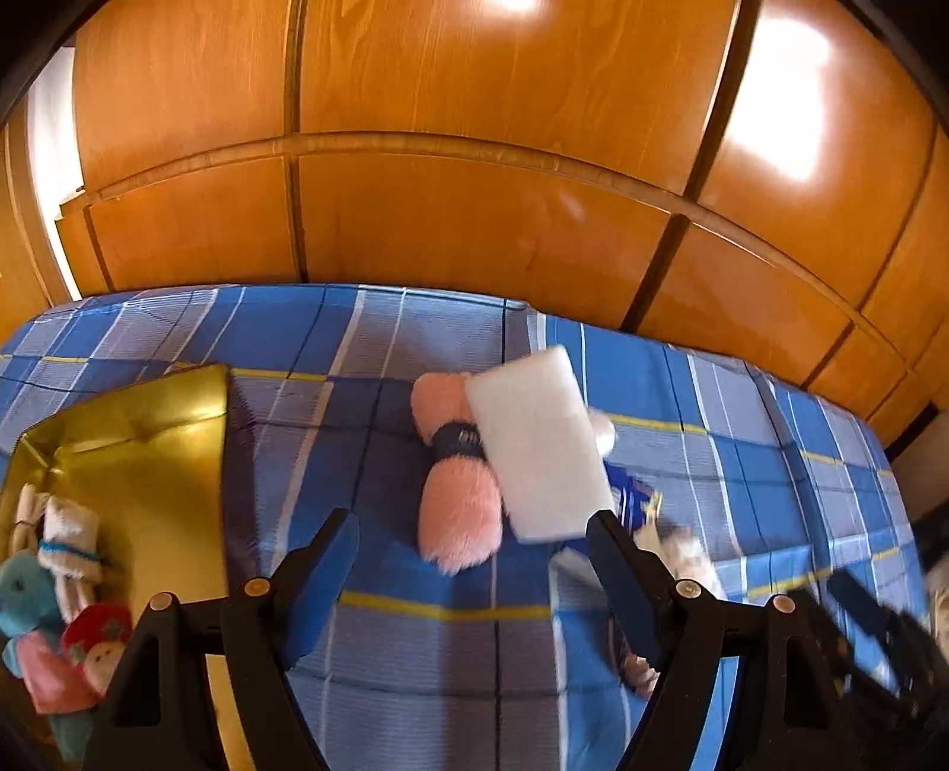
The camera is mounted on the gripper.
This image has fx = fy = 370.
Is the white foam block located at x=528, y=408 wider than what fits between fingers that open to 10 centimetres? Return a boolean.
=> False
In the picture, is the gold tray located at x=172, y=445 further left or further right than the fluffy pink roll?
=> Left
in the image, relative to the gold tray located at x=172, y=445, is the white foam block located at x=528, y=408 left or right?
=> Right
